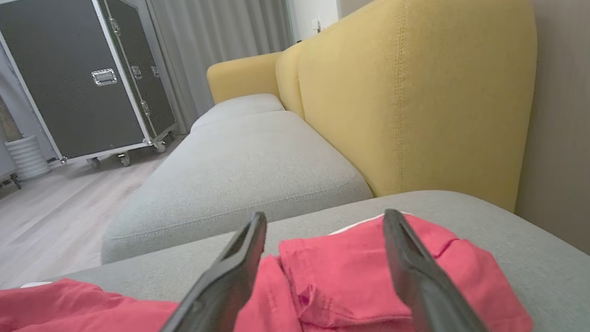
the surface at (x=137, y=19) vs the surface at (x=511, y=196), which is further away
Use a full sentence. Measured from the camera, the farther of the surface at (x=137, y=19) and the surface at (x=511, y=196) is the surface at (x=137, y=19).
Depth to the surface at (x=244, y=97), please. Use m. Use a full sentence. The camera depth at the surface at (x=244, y=97) is 2.55 metres.
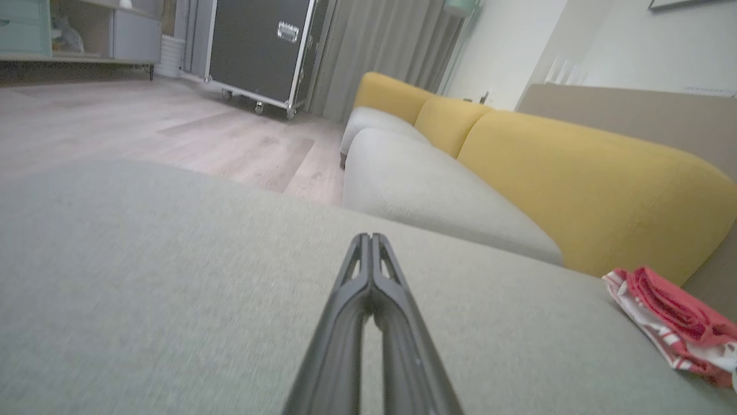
the surface at (x=69, y=65) vs the surface at (x=540, y=98), which is further away
Use a full sentence. Measured from the camera, the farther of the surface at (x=69, y=65) and the surface at (x=540, y=98) is the surface at (x=69, y=65).
Depth to the surface at (x=448, y=187), please. Use m. Use a full sentence. The camera depth at the surface at (x=448, y=187) is 0.79 metres.
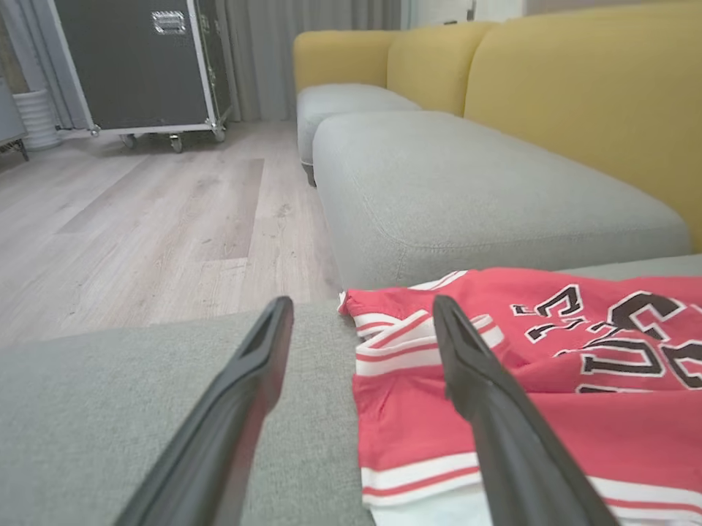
the surface at (x=1, y=475) vs the surface at (x=124, y=150), which is further away
Use a full sentence. Measured from the camera, the farther of the surface at (x=1, y=475) and the surface at (x=124, y=150) is the surface at (x=124, y=150).
Depth to the surface at (x=112, y=33), please. Use m. Use a full sentence. The camera depth at the surface at (x=112, y=33) is 1.89 metres.
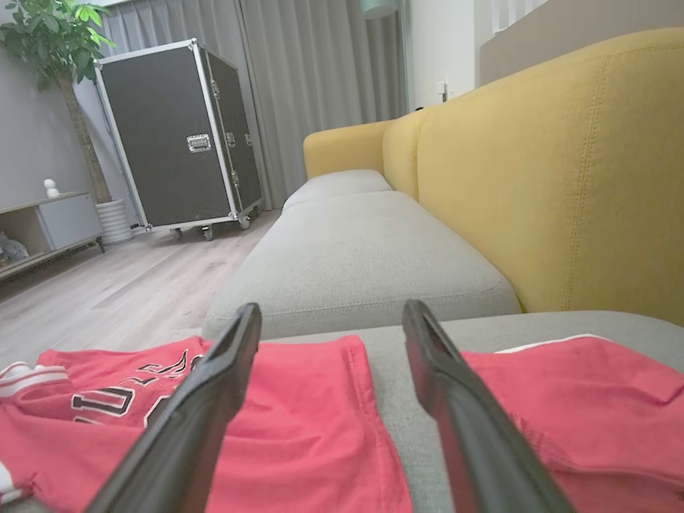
the surface at (x=200, y=189) vs the surface at (x=333, y=27), which is further away
Use a full sentence. Measured from the camera, the farther of the surface at (x=200, y=189) and the surface at (x=333, y=27) is the surface at (x=333, y=27).
Depth to the surface at (x=323, y=163), please. Use m. Use a full sentence. The camera depth at the surface at (x=323, y=163) is 2.74 metres.
